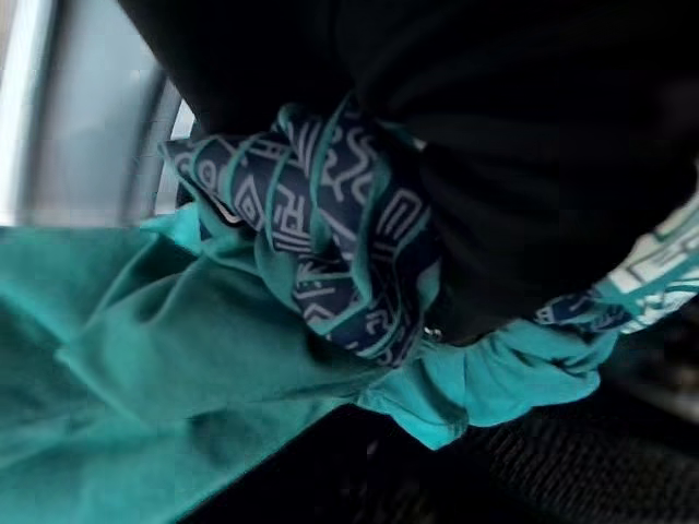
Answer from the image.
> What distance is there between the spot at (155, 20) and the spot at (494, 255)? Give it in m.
That's roughly 0.077 m.
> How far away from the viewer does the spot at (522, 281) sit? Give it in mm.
I'd estimate 65 mm.
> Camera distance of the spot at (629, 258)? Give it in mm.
The spot at (629, 258) sits about 67 mm away.
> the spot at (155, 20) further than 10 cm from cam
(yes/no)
No
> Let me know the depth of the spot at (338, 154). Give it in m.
The depth is 0.064 m.
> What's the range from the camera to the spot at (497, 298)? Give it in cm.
Looks like 7.0 cm.
